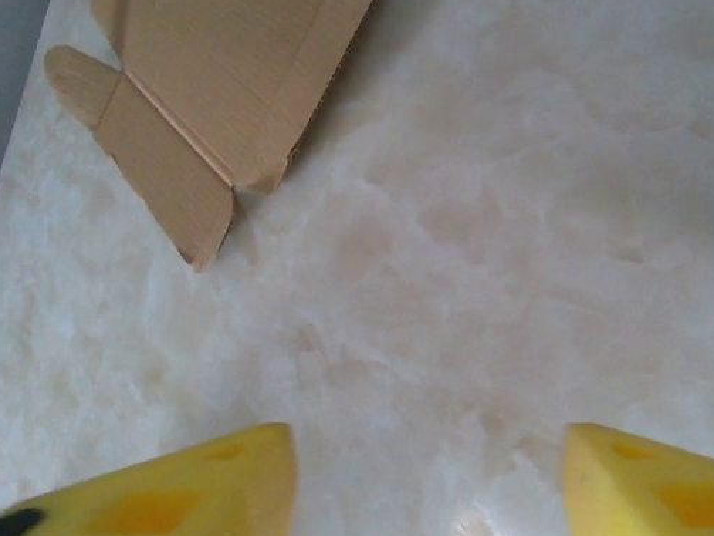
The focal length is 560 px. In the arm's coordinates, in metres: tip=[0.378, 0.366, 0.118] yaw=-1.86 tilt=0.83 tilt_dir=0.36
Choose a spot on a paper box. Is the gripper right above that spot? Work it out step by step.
Paper box: pixel (243, 36)
Where the gripper would land: (605, 397)
Offset right in the picture: about -0.174 m
Offset up in the picture: about 0.178 m
Picture right, in the arm's axes = (cos(yaw), sin(yaw)) = (cos(-1.86), sin(-1.86)) = (-0.285, -0.958)
Picture up, in the arm's axes = (-sin(yaw), cos(yaw)) = (0.958, -0.285)
Move = offset right * picture right + offset up * picture up = -0.174 * (-0.285, -0.958) + 0.178 * (0.958, -0.285) = (0.220, 0.116) m
New position = tip + move = (0.378, 0.366) + (0.220, 0.116) = (0.598, 0.482) m
Length of the move = sqrt(0.220^2 + 0.116^2) = 0.249 m
Lined up (within 0.02 m)? 0.249 >= 0.02, so no
